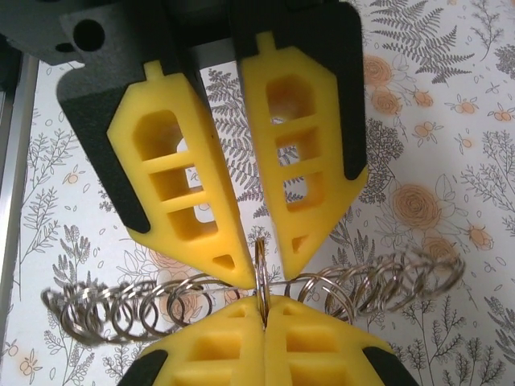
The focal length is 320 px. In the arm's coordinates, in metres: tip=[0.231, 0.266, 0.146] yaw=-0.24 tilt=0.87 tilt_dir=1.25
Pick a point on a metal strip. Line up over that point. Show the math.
Metal strip: pixel (17, 112)
Where the gripper would land: (245, 326)
Error right in the picture ≈ -0.201 m
Error up in the picture ≈ 0.174 m
Picture right, in the arm's axes = (cos(yaw), sin(yaw)) = (cos(-0.24), sin(-0.24)) = (0.971, -0.238)
Picture up, in the arm's axes = (-sin(yaw), cos(yaw)) = (0.238, 0.971)
Move = error right × picture right + error up × picture up = -0.201 × (0.971, -0.238) + 0.174 × (0.238, 0.971) = (-0.154, 0.217) m
New position = tip + move = (0.231, 0.266) + (-0.154, 0.217) = (0.077, 0.483) m
Distance to move = √((-0.154)² + 0.217²) = 0.266 m
Already lined up (within 0.02 m)? 0.266 ≥ 0.02, so no
